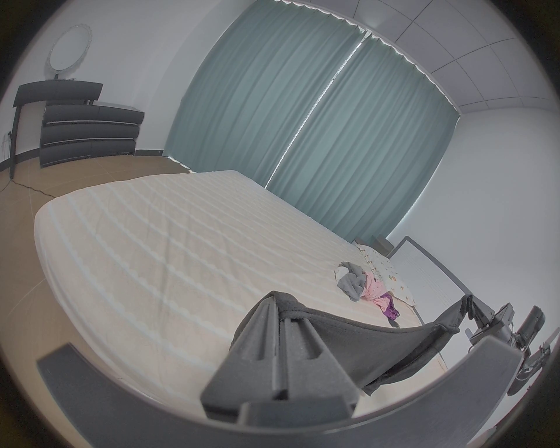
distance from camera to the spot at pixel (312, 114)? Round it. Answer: 1.4 m
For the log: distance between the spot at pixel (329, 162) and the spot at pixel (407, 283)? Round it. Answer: 1.5 m
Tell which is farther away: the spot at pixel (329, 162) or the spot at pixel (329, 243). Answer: The spot at pixel (329, 162)
